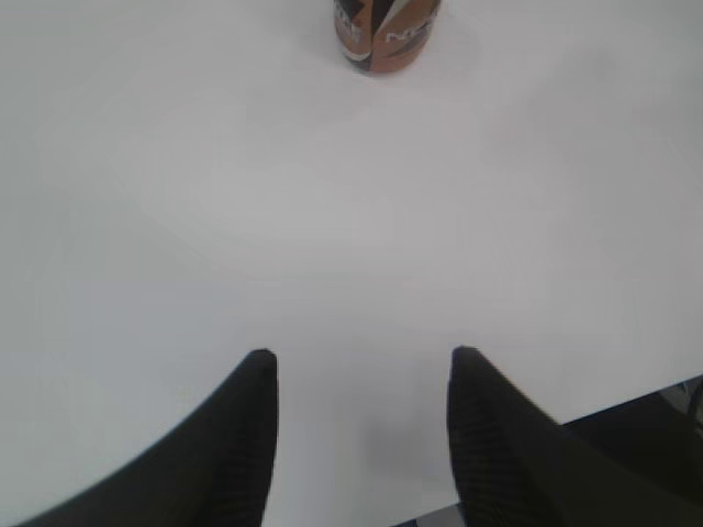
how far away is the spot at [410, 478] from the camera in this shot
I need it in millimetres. It's 337 millimetres away.
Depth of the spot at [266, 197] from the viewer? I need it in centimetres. I'd estimate 34 centimetres.
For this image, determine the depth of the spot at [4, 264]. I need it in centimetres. It's 34 centimetres away.
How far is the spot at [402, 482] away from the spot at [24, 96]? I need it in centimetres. I get 34 centimetres.
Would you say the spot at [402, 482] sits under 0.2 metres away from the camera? nope
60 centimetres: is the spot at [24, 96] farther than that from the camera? nope
